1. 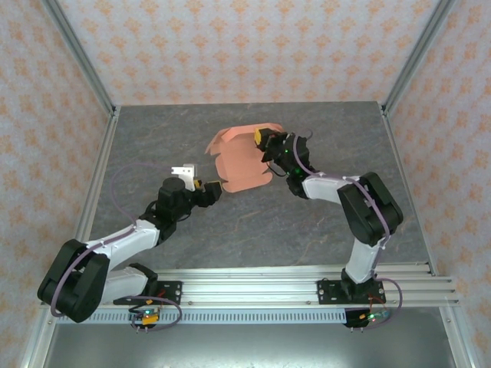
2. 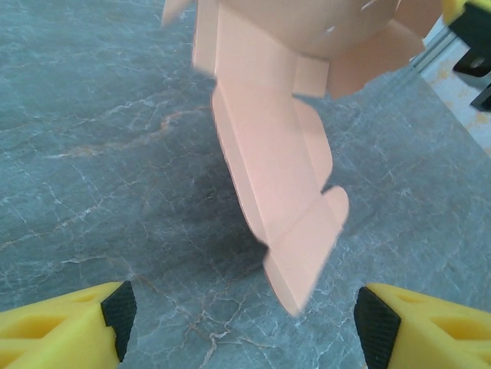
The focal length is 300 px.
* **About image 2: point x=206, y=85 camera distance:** 332 millimetres
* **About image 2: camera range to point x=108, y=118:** 252 millimetres
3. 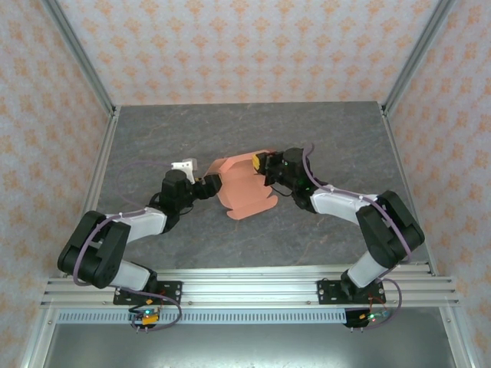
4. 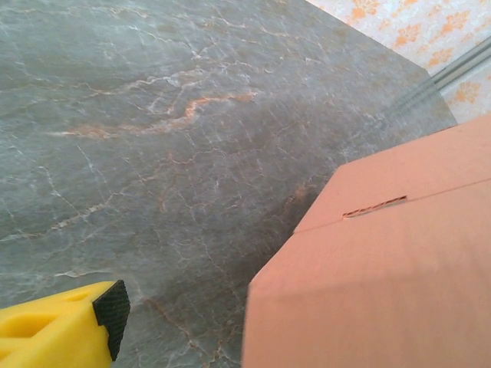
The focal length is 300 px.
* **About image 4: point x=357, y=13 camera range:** 526 millimetres
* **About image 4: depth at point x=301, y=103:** 329 millimetres
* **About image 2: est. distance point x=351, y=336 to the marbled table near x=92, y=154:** 246 millimetres
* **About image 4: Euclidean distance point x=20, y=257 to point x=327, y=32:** 483 millimetres
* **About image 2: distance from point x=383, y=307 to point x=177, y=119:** 249 millimetres
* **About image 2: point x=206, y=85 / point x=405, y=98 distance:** 431 millimetres
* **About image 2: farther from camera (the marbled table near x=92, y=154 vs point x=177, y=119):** point x=177, y=119
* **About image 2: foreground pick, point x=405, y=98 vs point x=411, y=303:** point x=411, y=303
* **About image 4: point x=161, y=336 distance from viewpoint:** 153 millimetres
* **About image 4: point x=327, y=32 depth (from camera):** 463 millimetres
